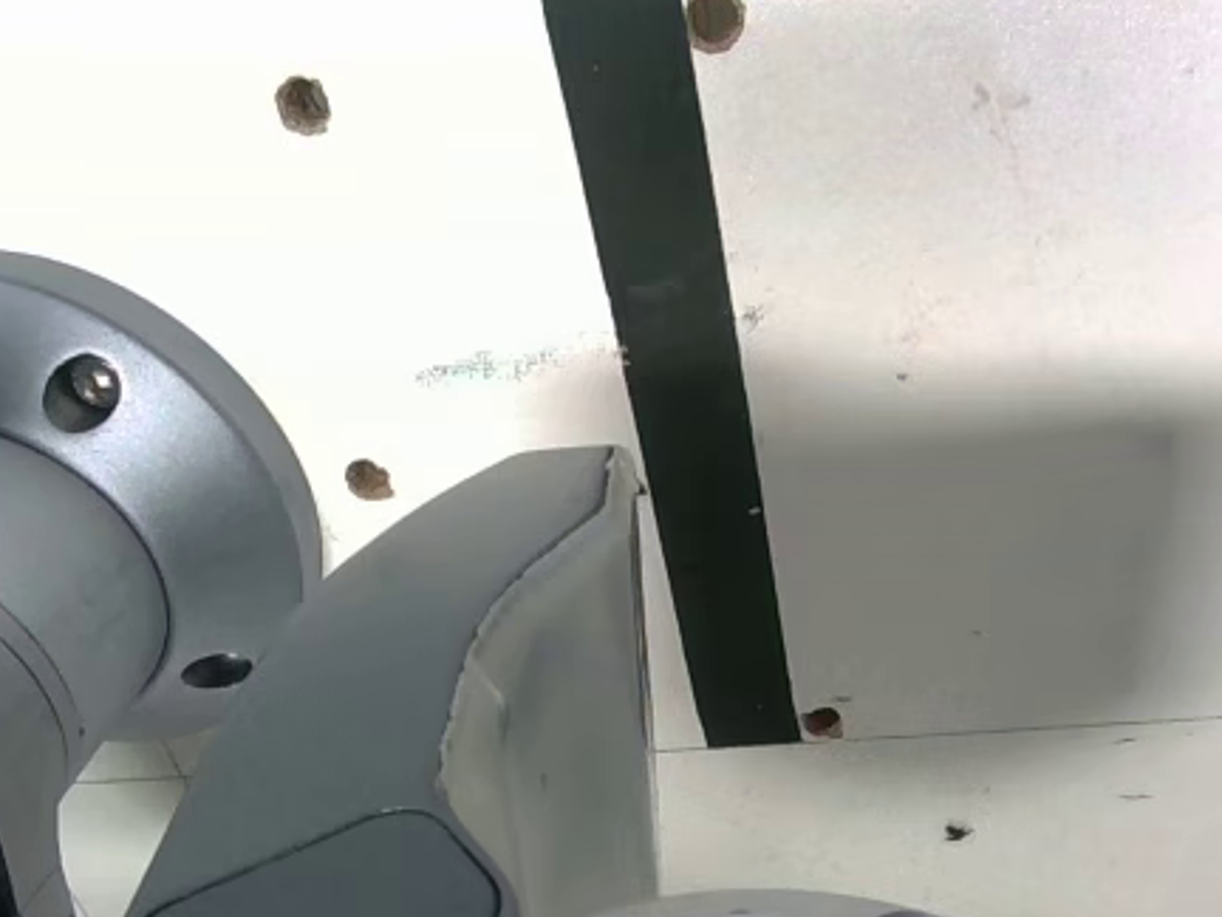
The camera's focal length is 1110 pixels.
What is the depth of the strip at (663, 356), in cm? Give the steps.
True size ~ 1.9 cm
Edges: (624, 363), (735, 345)
Apparent size = sqrt((735 - 624)**2 + (363 - 345)**2) = 112 px
Distance = focal length * true size / apparent size = 1110 * 1.9 / 112 = 18.8 cm
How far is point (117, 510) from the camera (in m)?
0.188
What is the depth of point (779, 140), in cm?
16.5
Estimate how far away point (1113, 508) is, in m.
0.193
